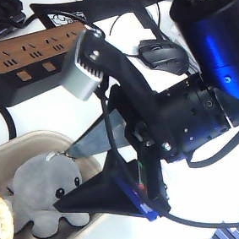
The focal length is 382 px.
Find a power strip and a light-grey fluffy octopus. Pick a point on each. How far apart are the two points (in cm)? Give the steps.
Power strip: at (30, 64), depth: about 46.9 cm
Light-grey fluffy octopus: at (47, 189), depth: about 33.6 cm
Difference across the image: about 14.3 cm
Depth difference = 46.9 - 33.6 = 13.3 cm
Straight-line distance = sqrt(difference across the image^2 + depth difference^2) = sqrt(14.3^2 + 13.3^2) = 19.5 cm
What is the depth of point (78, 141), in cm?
36.7
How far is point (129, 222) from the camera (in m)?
0.435
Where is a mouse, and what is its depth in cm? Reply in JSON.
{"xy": [160, 51], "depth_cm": 67.7}
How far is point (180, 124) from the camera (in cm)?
30.6
